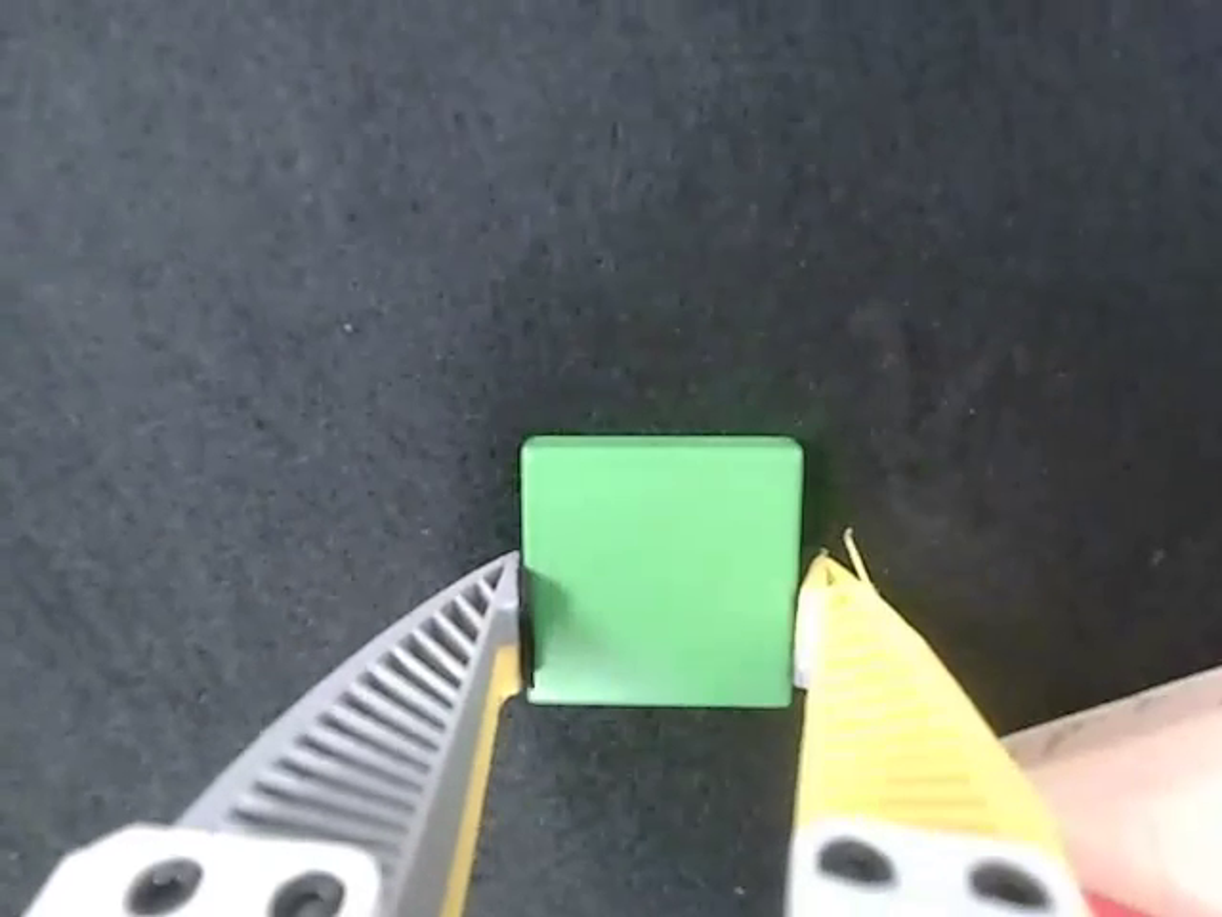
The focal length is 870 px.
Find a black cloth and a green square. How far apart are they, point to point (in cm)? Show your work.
Black cloth: pixel (329, 249), depth ~ 9.9 cm
Green square: pixel (659, 539), depth ~ 10.7 cm
Difference in the image plane ~ 5.1 cm
Depth difference = 10.7 - 9.9 = 0.8 cm
Straight-line distance = sqrt(difference in the image plane**2 + depth difference**2) = sqrt(5.1**2 + 0.8**2) = 5.2 cm
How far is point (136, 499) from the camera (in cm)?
10.8
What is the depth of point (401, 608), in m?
0.111
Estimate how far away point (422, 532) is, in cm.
10.8
